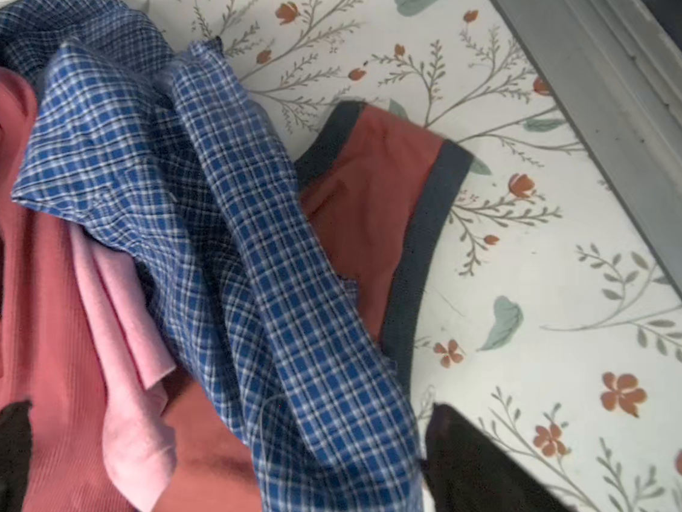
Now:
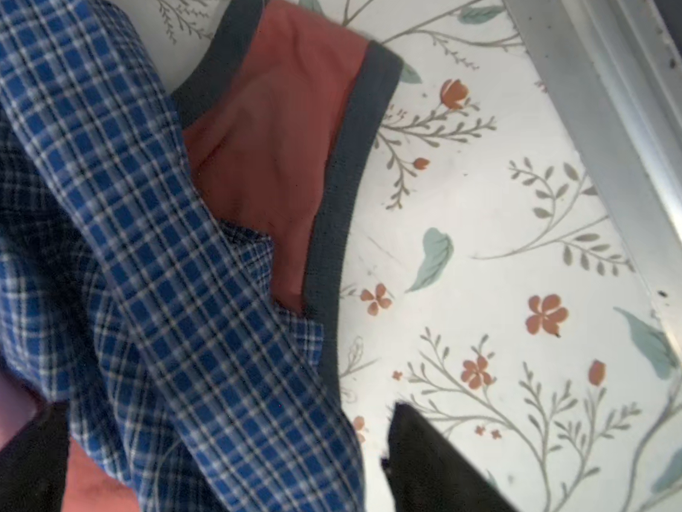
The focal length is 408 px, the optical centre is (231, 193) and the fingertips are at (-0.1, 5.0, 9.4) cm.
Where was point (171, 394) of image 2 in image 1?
[279, 345]
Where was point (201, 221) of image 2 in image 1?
[308, 236]
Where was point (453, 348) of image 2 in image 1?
[524, 411]
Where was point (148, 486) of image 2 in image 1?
[255, 415]
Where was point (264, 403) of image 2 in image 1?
[343, 365]
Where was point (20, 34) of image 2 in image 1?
[212, 115]
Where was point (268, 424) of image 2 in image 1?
[345, 382]
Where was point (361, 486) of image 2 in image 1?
[415, 451]
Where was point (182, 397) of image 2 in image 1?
[286, 349]
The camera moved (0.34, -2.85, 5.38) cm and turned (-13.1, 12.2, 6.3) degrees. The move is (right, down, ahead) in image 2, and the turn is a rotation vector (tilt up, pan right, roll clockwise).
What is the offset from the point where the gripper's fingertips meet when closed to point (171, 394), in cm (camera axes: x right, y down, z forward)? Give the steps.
In image 1: (279, 345)
Lens distortion: small
Without the rotation = (279, 345) rotated by (13.1, -12.2, -6.3) degrees = (202, 244)
Shift in y = 244 - 394 = -150 px
Pixels from centre = 244 - 193 = 51 px
Depth = (focal length * move down - pixels from centre * move ahead) / shift = (408 * (-2.85) - 51 * 5.38) / (-150) = (-1162.8 - 274.38) / (-150) = -1437.18 / (-150) = 9.6 cm
Right of the camera: about -1.4 cm
Down from the camera: about 4.4 cm
From the fingertips = (right, down, depth) - fingertips = (-1.4, 4.4, 9.6) - (-0.1, 5.0, 9.4) = (-1.3, -0.6, 0.2) cm
Between the fingers? yes
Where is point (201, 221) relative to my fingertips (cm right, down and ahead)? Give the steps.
In image 1: (308, 236)
Lens distortion: small
Without the rotation = (308, 236) rotated by (13.1, -12.2, -6.3) degrees = (219, 138)
Shift in y = 138 - 221 = -83 px
Pixels from centre = 138 - 193 = -55 px
Depth = (focal length * move down - pixels from centre * move ahead) / shift = (408 * (-2.85) - (-55) * 5.38) / (-83) = (-1162.8 - (-295.9)) / (-83) = -866.9 / (-83) = 10.4 cm
Right of the camera = (x - centre x) * depth / focal length = (201 - 231) * 10.4 / 408 = -0.8 cm
Down from the camera = (y - centre y) * depth / focal length = (221 - 193) * 10.4 / 408 = 0.7 cm
From the fingertips = (right, down, depth) - fingertips = (-0.8, 0.7, 10.4) - (-0.1, 5.0, 9.4) = (-0.7, -4.3, 1.0) cm
Between the fingers? no
